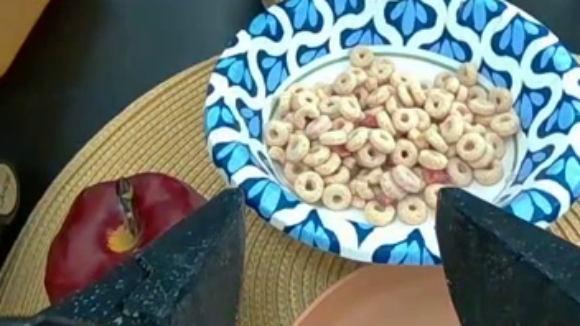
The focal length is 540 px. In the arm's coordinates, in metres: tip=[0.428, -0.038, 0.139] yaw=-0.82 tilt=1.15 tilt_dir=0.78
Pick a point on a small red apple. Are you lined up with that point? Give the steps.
Small red apple: at (126, 211)
Spot straight below the gripper: below the picture
Gap right in the picture ≈ -0.070 m
Gap up in the picture ≈ 0.042 m
Picture right, in the arm's axes = (cos(yaw), sin(yaw)) = (cos(-0.82), sin(-0.82)) = (0.682, -0.731)
Picture up, in the arm's axes = (-sin(yaw), cos(yaw)) = (0.731, 0.682)
Move = gap right · picture right + gap up · picture up = -0.070 · (0.682, -0.731) + 0.042 · (0.731, 0.682) = (-0.017, 0.080) m
New position = tip + move = (0.428, -0.038) + (-0.017, 0.080) = (0.411, 0.042) m
Distance to move = √((-0.017)² + 0.080²) = 0.082 m
Lined up (within 0.02 m)? 0.082 ≥ 0.02, so no
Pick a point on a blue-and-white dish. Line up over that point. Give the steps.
Blue-and-white dish: at (432, 23)
Spot straight below the gripper: below the picture
Gap right in the picture ≈ 0.065 m
Gap up in the picture ≈ 0.198 m
Picture right, in the arm's axes = (cos(yaw), sin(yaw)) = (cos(-0.82), sin(-0.82)) = (0.682, -0.731)
Picture up, in the arm's axes = (-sin(yaw), cos(yaw)) = (0.731, 0.682)
Move = gap right · picture right + gap up · picture up = 0.065 · (0.682, -0.731) + 0.198 · (0.731, 0.682) = (0.189, 0.088) m
New position = tip + move = (0.428, -0.038) + (0.189, 0.088) = (0.617, 0.050) m
Distance to move = √(0.189² + 0.088²) = 0.208 m
Already lined up (within 0.02 m)? 0.208 ≥ 0.02, so no
